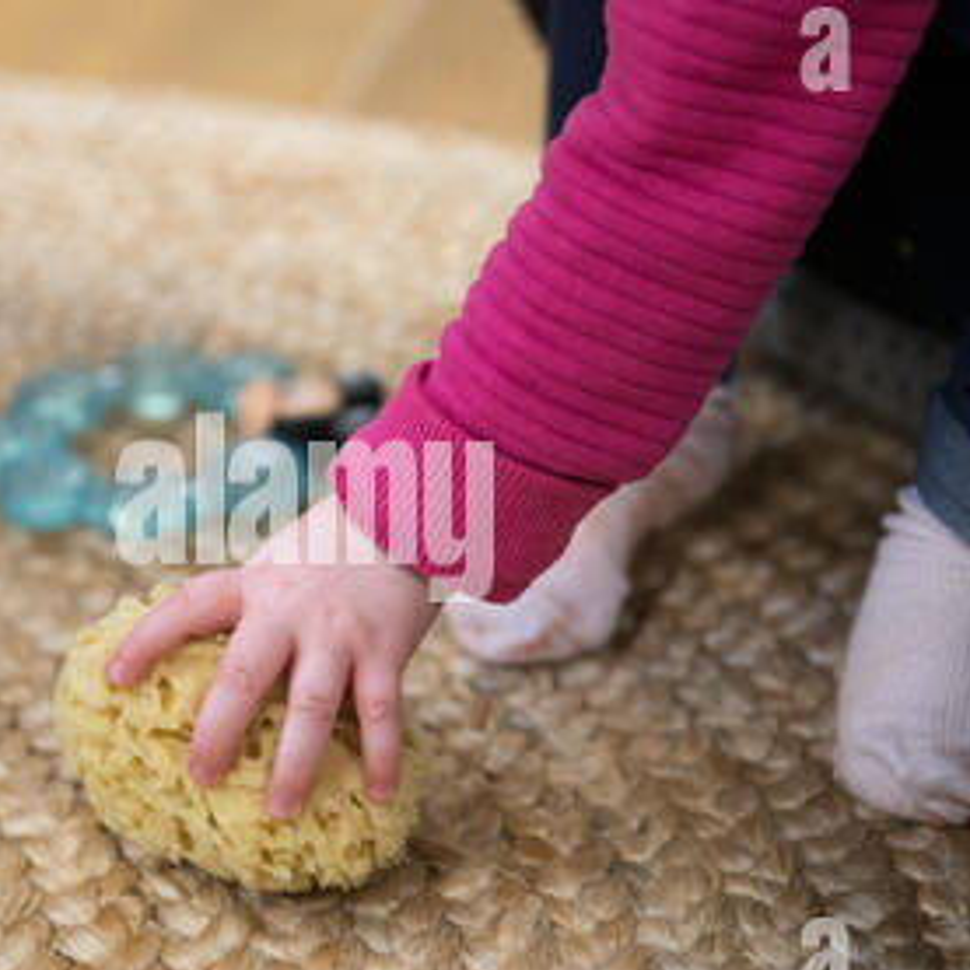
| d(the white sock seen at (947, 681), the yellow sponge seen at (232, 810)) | 8.1 inches |
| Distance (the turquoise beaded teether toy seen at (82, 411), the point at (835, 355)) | 10.6 inches |
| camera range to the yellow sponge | 24.0 inches |
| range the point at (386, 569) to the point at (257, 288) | 14.5 inches |
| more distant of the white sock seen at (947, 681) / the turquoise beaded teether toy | the turquoise beaded teether toy |
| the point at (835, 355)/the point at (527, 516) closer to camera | the point at (527, 516) |
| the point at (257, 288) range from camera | 37.7 inches |
